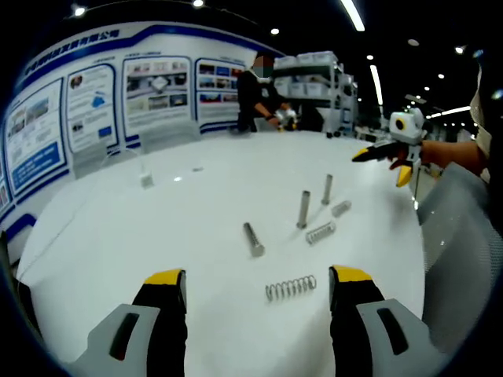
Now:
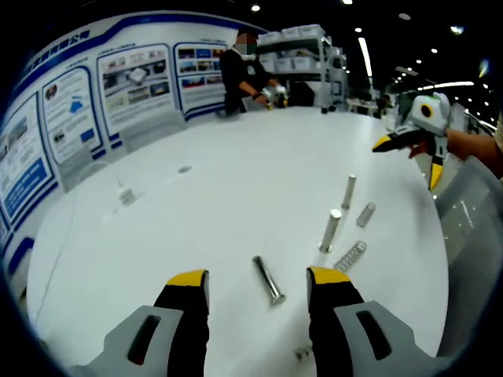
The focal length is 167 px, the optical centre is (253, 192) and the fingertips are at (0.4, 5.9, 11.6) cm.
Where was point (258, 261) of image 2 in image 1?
[248, 225]
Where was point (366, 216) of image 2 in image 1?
[341, 209]
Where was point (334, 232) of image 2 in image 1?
[307, 210]
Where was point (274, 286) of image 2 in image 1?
[257, 238]
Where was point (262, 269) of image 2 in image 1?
[250, 229]
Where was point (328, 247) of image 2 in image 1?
[304, 225]
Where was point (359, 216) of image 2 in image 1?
[334, 207]
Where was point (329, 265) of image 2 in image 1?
[303, 236]
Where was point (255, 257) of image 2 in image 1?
[246, 223]
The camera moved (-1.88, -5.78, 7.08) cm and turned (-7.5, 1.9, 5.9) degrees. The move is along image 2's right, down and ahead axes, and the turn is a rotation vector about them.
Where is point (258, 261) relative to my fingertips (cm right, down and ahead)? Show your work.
Same point in image 1: (248, 225)
Lens distortion: too large to triangulate
Depth ≈ 16.8 cm
Right of the camera ≈ 0.6 cm
Down from the camera ≈ 7.5 cm
From the fingertips = (right, down, depth) − fingertips = (0.6, 7.5, 16.8) − (0.4, 5.9, 11.6) = (0.2, 1.6, 5.2) cm
Between the fingers? no
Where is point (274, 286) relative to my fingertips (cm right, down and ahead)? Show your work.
Same point in image 1: (257, 238)
Lens distortion: too large to triangulate
Depth ≈ 14.2 cm
Right of the camera ≈ 2.0 cm
Down from the camera ≈ 9.1 cm
From the fingertips = (right, down, depth) − fingertips = (2.0, 9.1, 14.2) − (0.4, 5.9, 11.6) = (1.6, 3.2, 2.6) cm
Between the fingers? no
